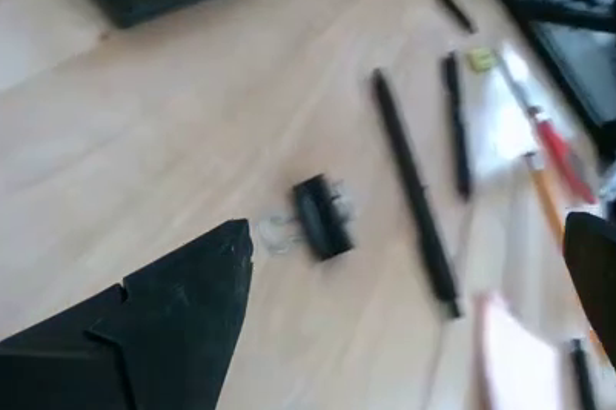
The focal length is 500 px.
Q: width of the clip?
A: roughly 0.6 inches
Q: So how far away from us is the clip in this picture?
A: 7.7 inches or so.
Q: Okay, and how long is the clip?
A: 1.3 inches end to end.
